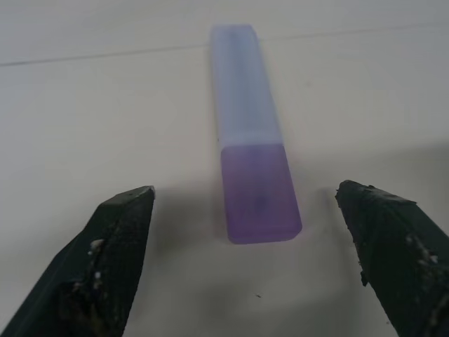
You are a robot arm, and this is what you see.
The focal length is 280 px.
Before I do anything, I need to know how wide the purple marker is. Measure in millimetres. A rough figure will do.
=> 27
